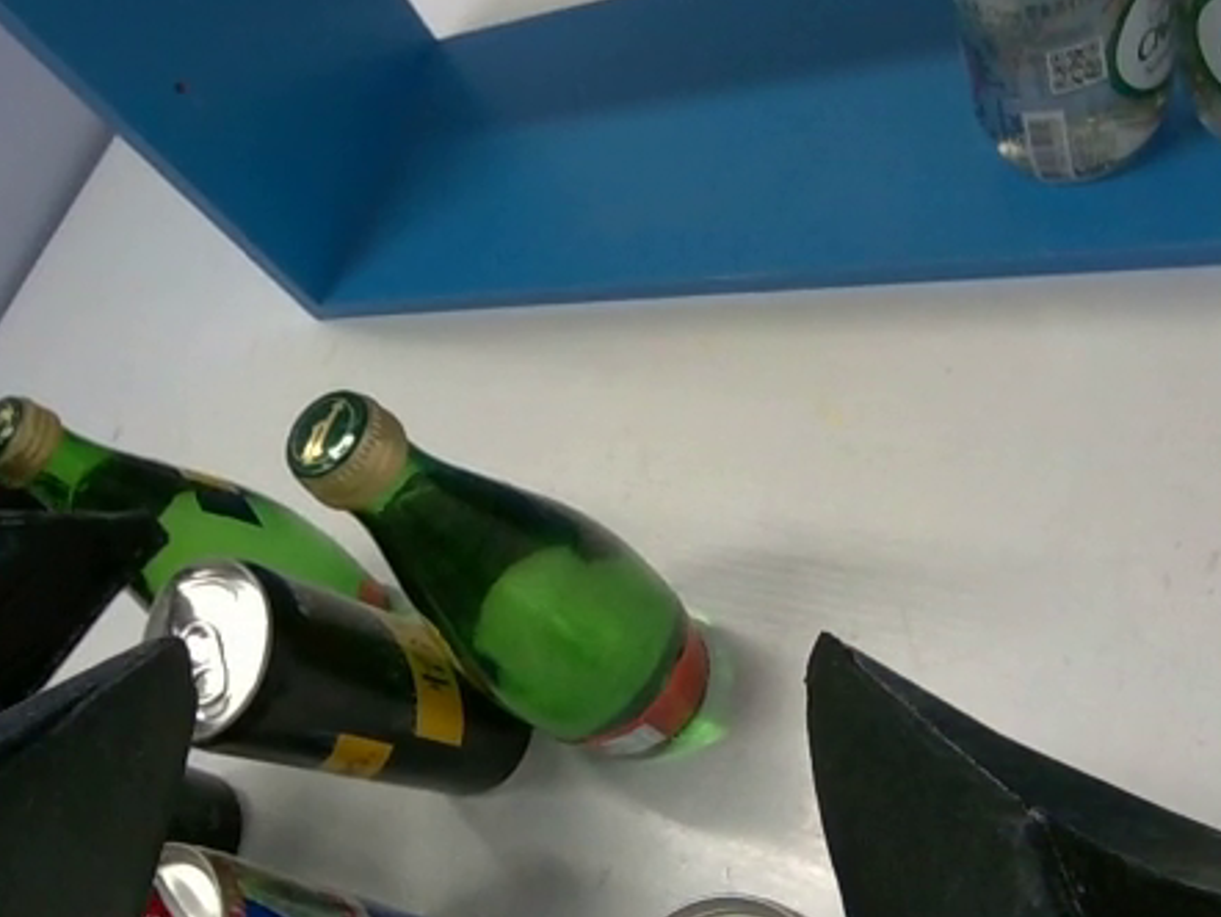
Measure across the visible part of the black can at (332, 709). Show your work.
Physical size ≈ 5.1 cm
Edge pixels: (321, 769), (354, 604)
Apparent size = √((354 - 321)² + (769 - 604)²) = 168 px
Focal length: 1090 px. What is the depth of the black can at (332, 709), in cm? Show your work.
Depth = focal length · physical size / apparent size = 1090 · 5.1 / 168 = 33.1 cm
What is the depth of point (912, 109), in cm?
45.1
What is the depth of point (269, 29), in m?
0.550
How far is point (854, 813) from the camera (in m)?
0.124
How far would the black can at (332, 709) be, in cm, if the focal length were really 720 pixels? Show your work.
Depth = focal length · physical size / apparent size = 720 · 5.1 / 168 = 21.9 cm
